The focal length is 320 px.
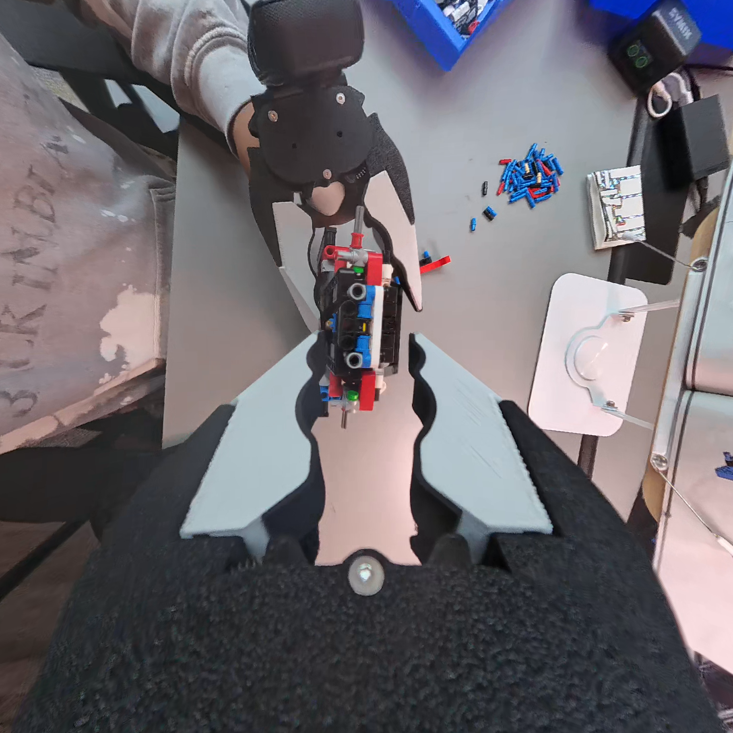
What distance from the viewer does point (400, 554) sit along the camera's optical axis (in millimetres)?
455

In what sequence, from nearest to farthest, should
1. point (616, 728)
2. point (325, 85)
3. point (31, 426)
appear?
point (616, 728), point (325, 85), point (31, 426)

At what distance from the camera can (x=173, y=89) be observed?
27.7cm

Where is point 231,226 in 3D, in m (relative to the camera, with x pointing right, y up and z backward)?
(-0.154, 0.160, -0.370)

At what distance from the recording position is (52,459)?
1.374ft

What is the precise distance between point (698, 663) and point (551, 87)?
0.75 metres

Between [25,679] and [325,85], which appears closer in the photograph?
[325,85]

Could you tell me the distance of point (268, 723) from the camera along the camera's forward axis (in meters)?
0.04

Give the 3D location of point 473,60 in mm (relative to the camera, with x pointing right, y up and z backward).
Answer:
(133, 381, -402)

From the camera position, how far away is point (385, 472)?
1.437ft

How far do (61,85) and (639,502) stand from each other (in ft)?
3.53

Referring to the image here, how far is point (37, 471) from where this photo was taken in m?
0.42

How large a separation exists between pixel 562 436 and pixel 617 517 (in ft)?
1.62

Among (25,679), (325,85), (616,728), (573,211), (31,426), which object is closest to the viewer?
(616,728)

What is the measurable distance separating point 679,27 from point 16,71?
0.67 metres

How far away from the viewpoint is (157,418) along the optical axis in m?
0.49

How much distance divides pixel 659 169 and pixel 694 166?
3.7 cm

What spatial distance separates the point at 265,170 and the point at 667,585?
52.1cm

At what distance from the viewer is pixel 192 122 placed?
1.154 feet

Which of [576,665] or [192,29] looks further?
[192,29]

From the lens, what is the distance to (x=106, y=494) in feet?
1.18

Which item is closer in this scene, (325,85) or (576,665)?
(576,665)

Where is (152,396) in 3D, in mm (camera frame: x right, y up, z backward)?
(-271, -38, -413)
